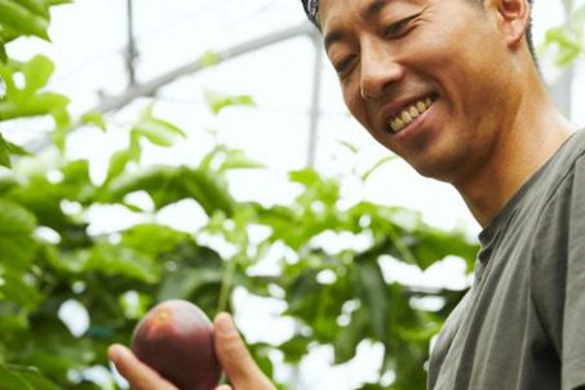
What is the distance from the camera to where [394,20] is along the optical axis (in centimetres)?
144

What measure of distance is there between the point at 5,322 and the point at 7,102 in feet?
1.44

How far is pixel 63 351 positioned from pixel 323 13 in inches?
58.3

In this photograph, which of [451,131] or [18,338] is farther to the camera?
[18,338]

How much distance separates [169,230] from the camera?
2976 mm

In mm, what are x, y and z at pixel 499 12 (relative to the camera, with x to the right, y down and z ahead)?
(245, -217, 1551)

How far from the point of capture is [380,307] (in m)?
2.82

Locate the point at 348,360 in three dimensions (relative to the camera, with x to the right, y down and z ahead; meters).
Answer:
(0.12, 0.36, 2.81)

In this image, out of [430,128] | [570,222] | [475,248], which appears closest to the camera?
[570,222]

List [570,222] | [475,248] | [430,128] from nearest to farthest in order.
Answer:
1. [570,222]
2. [430,128]
3. [475,248]

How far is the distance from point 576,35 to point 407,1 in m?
1.30

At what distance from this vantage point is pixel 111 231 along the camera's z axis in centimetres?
303

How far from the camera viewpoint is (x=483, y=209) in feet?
4.84

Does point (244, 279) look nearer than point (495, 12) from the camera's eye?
No

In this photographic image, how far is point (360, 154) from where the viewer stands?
2.87 m

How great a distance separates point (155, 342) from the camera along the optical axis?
1.13 meters

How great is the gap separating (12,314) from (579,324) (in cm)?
191

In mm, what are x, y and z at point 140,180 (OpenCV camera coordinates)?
(-341, -33, 2912)

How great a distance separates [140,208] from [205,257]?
190 millimetres

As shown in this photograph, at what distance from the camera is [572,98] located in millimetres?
7104

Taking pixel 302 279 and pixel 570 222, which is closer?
pixel 570 222

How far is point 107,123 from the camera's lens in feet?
10.3

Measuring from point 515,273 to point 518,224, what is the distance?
0.34 ft
